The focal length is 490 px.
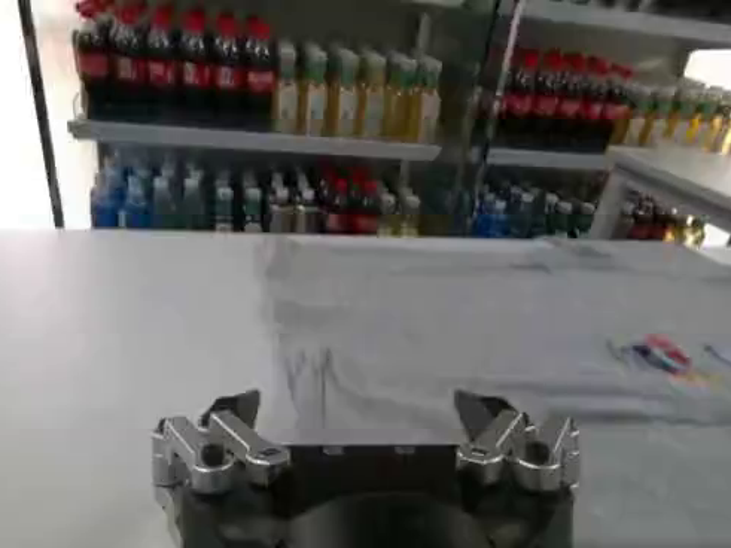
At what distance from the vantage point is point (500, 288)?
0.470 meters

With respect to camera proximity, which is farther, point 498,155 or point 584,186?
point 584,186

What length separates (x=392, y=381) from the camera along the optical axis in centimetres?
32.6

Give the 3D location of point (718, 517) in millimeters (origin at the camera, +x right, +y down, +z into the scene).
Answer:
(184, 128, 269)

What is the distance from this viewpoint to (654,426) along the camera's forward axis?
1.067 feet

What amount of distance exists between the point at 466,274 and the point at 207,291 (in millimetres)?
245

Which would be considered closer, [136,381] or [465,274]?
[136,381]

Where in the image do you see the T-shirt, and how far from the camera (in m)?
(508, 322), 0.417 m

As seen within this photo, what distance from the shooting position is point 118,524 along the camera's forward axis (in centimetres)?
21.0

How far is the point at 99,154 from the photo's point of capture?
1.362 meters

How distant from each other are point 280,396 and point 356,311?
0.116 m

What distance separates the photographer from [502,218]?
1421 millimetres

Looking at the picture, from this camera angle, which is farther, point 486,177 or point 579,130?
point 486,177

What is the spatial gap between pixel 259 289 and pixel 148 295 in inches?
3.47

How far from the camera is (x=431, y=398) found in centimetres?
31.8

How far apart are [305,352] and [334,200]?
97.6cm

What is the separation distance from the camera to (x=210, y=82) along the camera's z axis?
3.613 ft

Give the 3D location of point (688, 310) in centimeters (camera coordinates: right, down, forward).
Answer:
(30.4, 3.5, 48.4)
